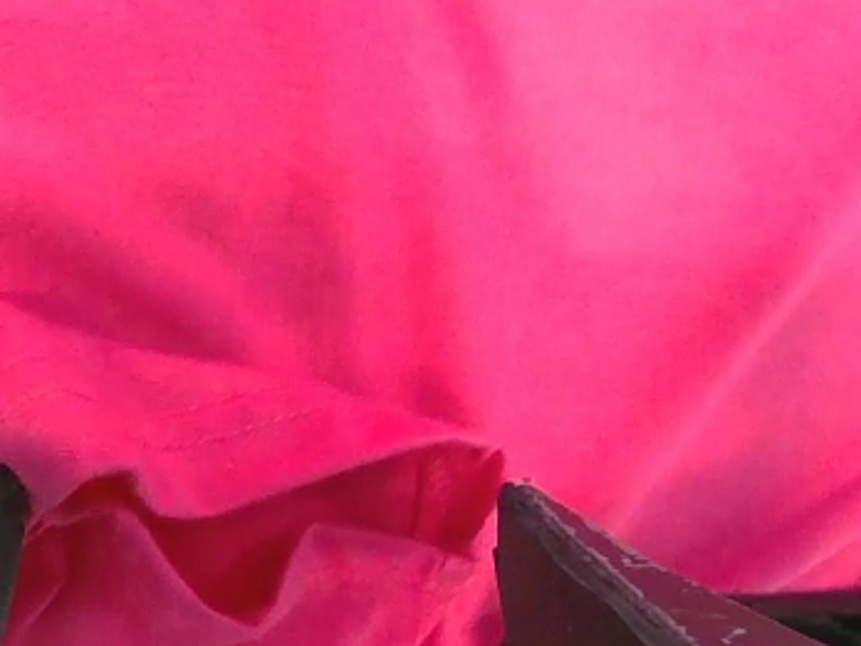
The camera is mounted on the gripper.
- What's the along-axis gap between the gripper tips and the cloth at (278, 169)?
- Around 69 mm forward.
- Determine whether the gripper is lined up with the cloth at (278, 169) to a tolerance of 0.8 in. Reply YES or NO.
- YES
